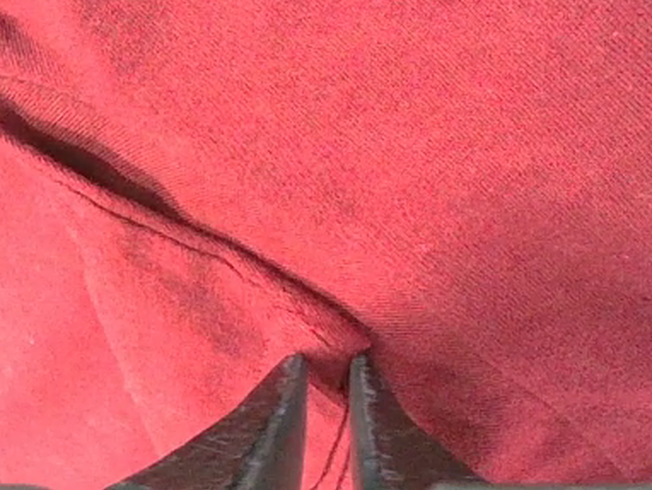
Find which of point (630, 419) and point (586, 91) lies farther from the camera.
point (630, 419)

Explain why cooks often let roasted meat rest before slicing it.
Resting helps the meat keep more of its juices when it is sliced.

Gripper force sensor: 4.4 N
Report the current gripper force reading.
The gripper force reading is 4.4 N.

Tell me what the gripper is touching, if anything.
The gripper's tips are touching a piece of red fabric near a folded edge.

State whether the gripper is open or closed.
The gripper is slightly open, with a narrow gap between its two tips.

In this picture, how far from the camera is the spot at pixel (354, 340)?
5.6 inches

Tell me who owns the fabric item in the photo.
I can't tell who owns it from a photo.

